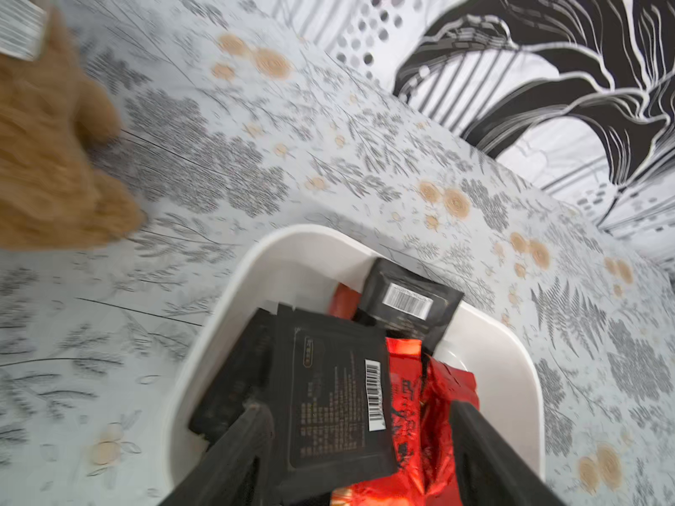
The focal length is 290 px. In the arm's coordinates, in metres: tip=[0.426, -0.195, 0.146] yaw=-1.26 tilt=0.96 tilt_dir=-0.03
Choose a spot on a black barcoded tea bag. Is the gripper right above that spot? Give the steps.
Black barcoded tea bag: at (330, 394)
Going straight down, the gripper lands at: (305, 407)
Gap right in the picture ≈ 0.015 m
Gap up in the picture ≈ 0.006 m
Picture right, in the arm's axes = (cos(yaw), sin(yaw)) = (cos(-1.26), sin(-1.26)) = (0.306, -0.952)
Picture up, in the arm's axes = (-sin(yaw), cos(yaw)) = (0.952, 0.306)
Move = gap right × picture right + gap up × picture up = 0.015 × (0.306, -0.952) + 0.006 × (0.952, 0.306) = (0.010, -0.012) m
New position = tip + move = (0.426, -0.195) + (0.010, -0.012) = (0.436, -0.207) m
Length of the move = √(0.010² + (-0.012)²) = 0.016 m
Lined up (within 0.02 m)? 0.016 < 0.02, so yes
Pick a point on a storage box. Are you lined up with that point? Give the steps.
Storage box: at (291, 239)
Going straight down, the gripper lands at: (305, 407)
Gap right in the picture ≈ -0.011 m
Gap up in the picture ≈ 0.092 m
Picture right, in the arm's axes = (cos(yaw), sin(yaw)) = (cos(-1.26), sin(-1.26)) = (0.306, -0.952)
Picture up, in the arm's axes = (-sin(yaw), cos(yaw)) = (0.952, 0.306)
Move = gap right × picture right + gap up × picture up = -0.011 × (0.306, -0.952) + 0.092 × (0.952, 0.306) = (0.084, 0.039) m
New position = tip + move = (0.426, -0.195) + (0.084, 0.039) = (0.510, -0.156) m
Length of the move = √(0.084² + 0.039²) = 0.093 m
Lined up (within 0.02 m)? 0.093 ≥ 0.02, so no
